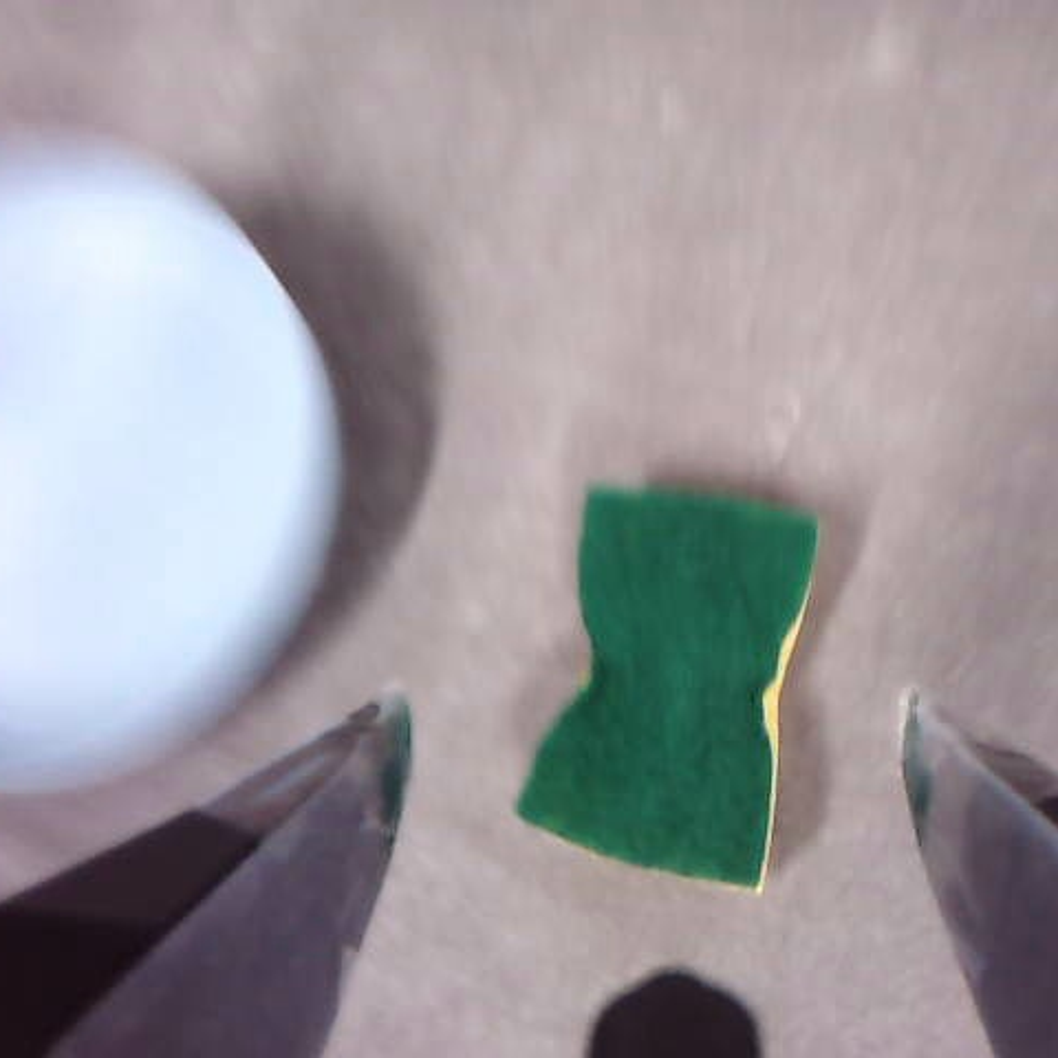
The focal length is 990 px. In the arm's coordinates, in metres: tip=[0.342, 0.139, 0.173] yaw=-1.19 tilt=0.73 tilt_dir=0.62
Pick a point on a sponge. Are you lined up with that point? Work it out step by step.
Sponge: at (657, 765)
Spot straight below the gripper: (754, 792)
Gap right in the picture ~ -0.025 m
Gap up in the picture ~ 0.006 m
Picture right, in the arm's axes = (cos(yaw), sin(yaw)) = (cos(-1.19), sin(-1.19)) = (0.372, -0.928)
Picture up, in the arm's axes = (-sin(yaw), cos(yaw)) = (0.928, 0.372)
Move = gap right * picture right + gap up * picture up = -0.025 * (0.372, -0.928) + 0.006 * (0.928, 0.372) = (-0.004, 0.025) m
Goal = tip + move = (0.342, 0.139) + (-0.004, 0.025) = (0.338, 0.164) m
Length of the move = sqrt((-0.004)**2 + 0.025**2) = 0.025 m
Lined up (within 0.02 m)? 0.025 >= 0.02, so no
